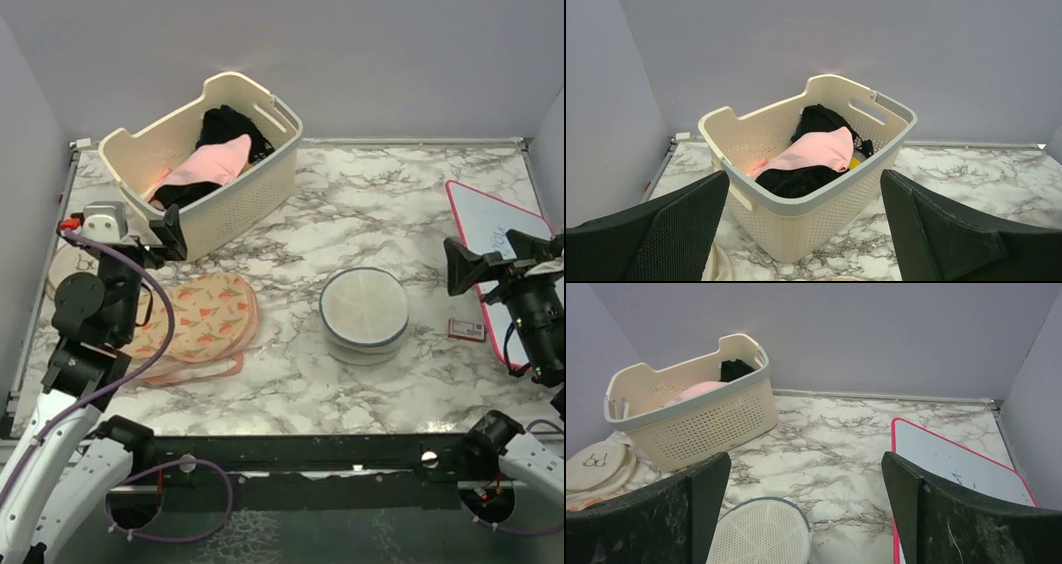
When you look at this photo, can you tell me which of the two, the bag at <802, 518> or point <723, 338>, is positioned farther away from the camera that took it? point <723, 338>
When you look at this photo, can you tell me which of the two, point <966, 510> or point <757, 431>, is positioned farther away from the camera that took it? point <757, 431>
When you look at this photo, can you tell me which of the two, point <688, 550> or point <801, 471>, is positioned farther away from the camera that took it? point <801, 471>
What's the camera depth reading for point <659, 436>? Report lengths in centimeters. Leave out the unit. 55.8
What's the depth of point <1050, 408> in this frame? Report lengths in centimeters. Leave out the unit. 51.6
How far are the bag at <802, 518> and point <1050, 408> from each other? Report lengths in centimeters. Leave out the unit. 55.0
